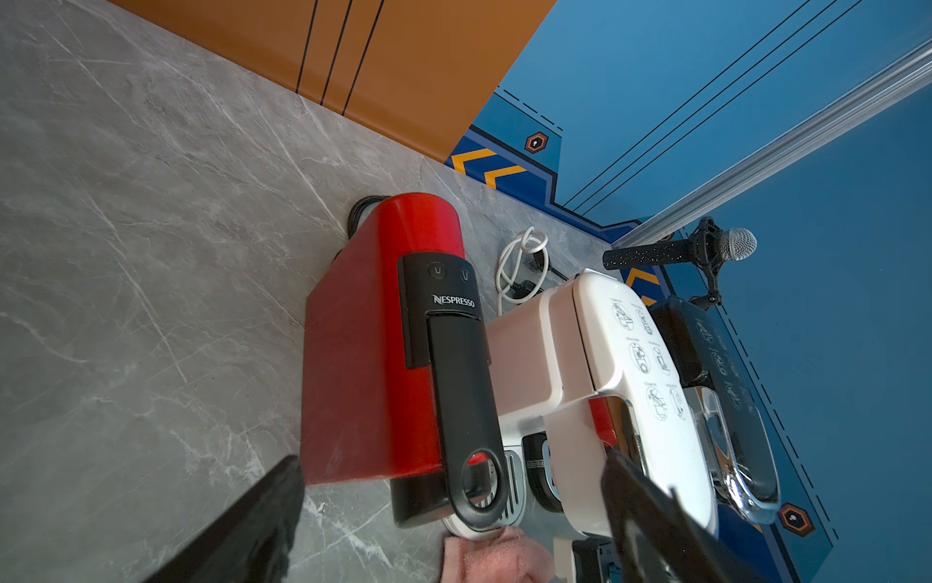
Specify the displacement of the fingertips to the pink cloth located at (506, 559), resolved along the gripper's left-right, up-down and forward-back axes. (Unit: inches)
=> right by 2.0 inches / down by 11.5 inches / forward by 4.5 inches
Compute the depth of the red coffee machine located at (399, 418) in camera coordinates. (Unit: inches)
=> about 7.6 inches
How should I move, left or right, to get my gripper in line with the red coffee machine?
=> left
